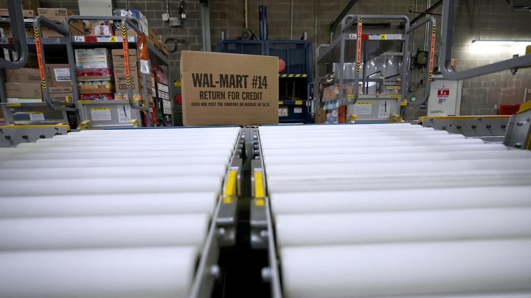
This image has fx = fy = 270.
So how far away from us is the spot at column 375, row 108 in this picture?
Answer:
About 3.06m from the camera.
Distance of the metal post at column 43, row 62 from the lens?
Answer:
2.56m or so.
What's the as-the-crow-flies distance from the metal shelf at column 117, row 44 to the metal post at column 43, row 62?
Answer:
I'd say 0.97m.
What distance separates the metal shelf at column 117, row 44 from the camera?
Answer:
Close to 3.37m.
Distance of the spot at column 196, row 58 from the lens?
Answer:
I'd estimate 1.97m.
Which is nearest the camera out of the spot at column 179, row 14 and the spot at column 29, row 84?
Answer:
Pretty sure it's the spot at column 29, row 84.
